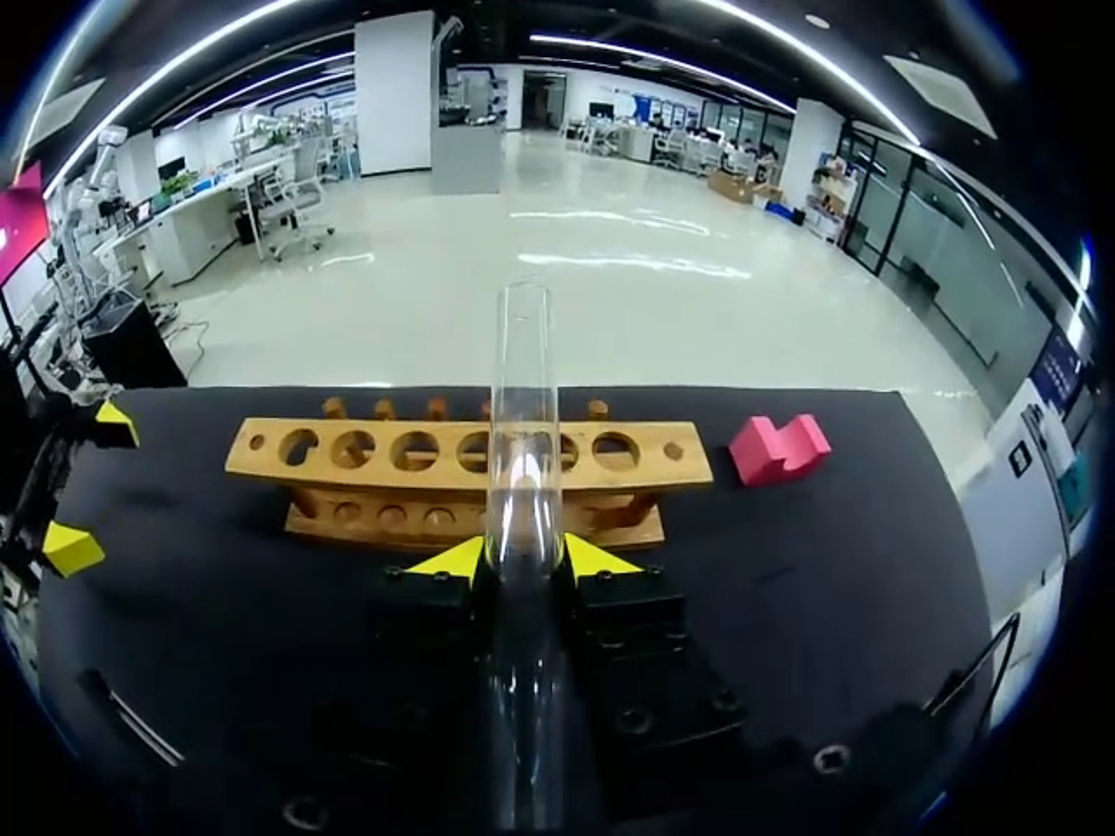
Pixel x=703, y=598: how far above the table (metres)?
It's 0.000 m up.
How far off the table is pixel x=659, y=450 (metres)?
Its height is 0.081 m.
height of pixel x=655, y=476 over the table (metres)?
It's 0.080 m up.
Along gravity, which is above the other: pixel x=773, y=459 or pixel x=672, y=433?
Pixel x=672, y=433 is higher.
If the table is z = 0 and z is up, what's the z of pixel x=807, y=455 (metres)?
Its height is 0.030 m.
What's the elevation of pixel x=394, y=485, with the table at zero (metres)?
Its height is 0.078 m.
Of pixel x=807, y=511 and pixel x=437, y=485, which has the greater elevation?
Pixel x=437, y=485 is higher.
